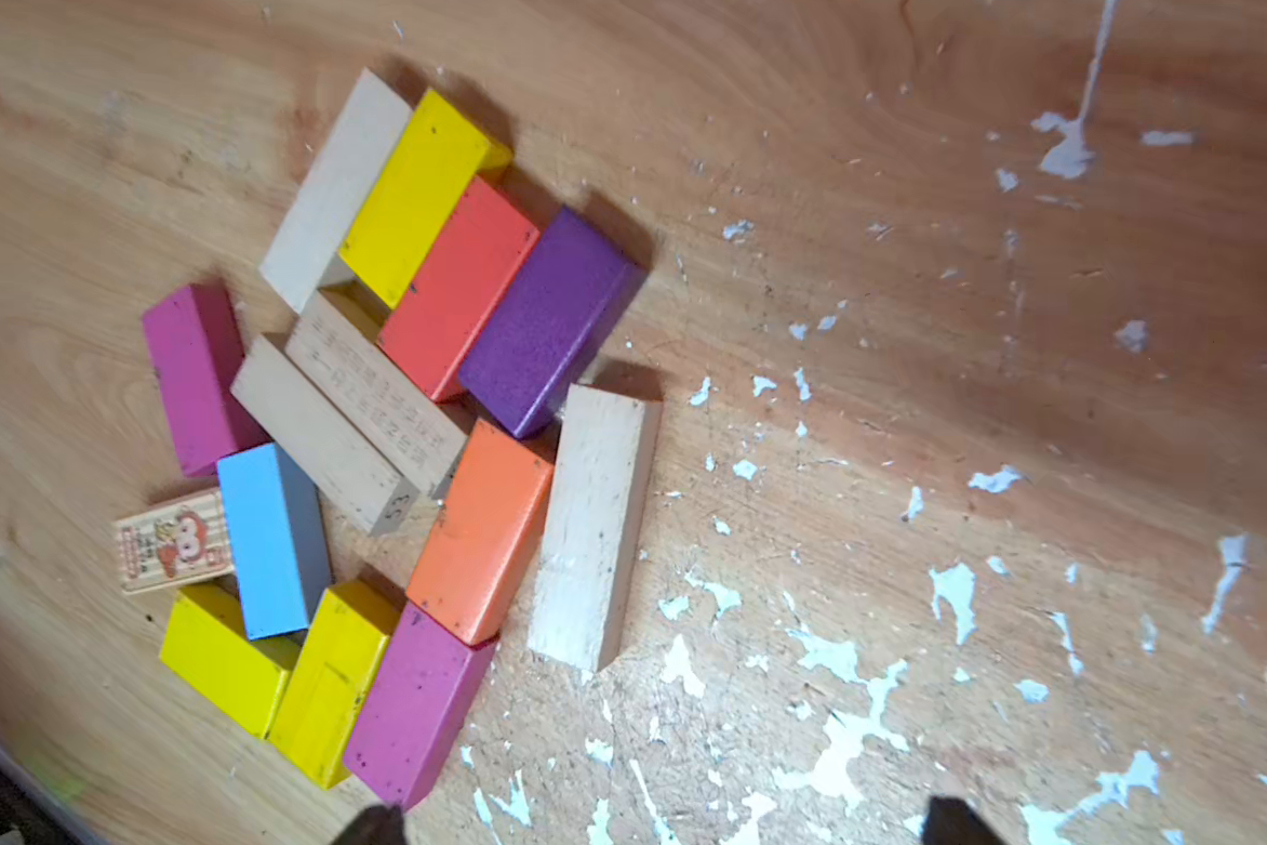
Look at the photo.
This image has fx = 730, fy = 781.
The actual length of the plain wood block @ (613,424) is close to 3 inches.
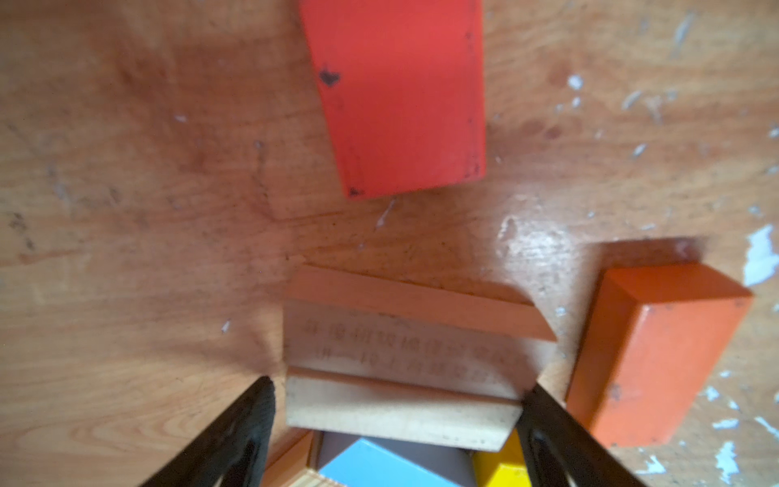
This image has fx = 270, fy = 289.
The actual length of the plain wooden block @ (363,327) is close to 3 inches.
